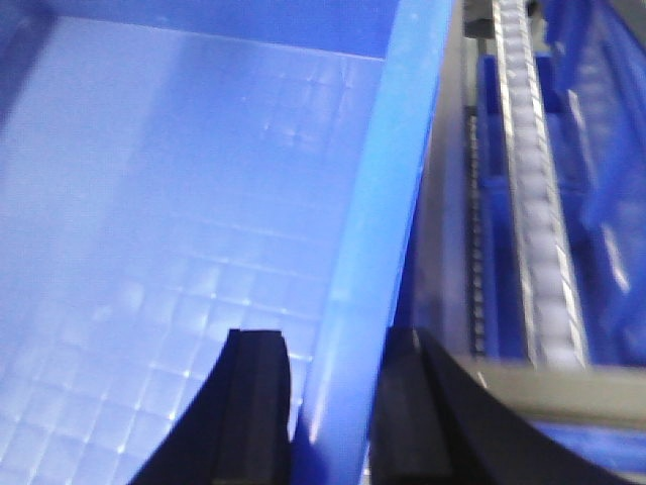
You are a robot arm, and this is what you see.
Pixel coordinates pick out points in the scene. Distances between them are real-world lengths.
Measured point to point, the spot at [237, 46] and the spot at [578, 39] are 37 cm apart.
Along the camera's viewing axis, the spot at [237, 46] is 34 cm out.
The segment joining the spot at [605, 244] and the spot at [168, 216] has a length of 36 cm.
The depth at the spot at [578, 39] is 52 cm.
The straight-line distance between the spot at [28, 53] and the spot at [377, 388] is 38 cm.
